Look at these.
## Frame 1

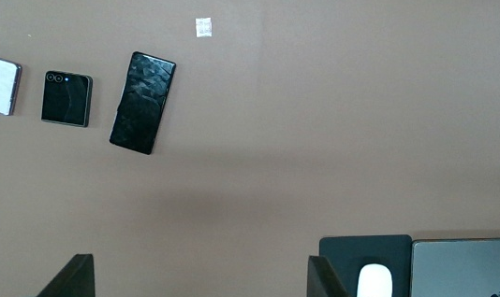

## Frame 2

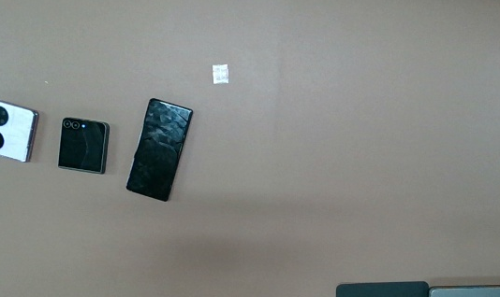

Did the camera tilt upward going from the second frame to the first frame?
no
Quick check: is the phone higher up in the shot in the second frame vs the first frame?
no
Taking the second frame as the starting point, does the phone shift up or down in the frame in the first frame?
up
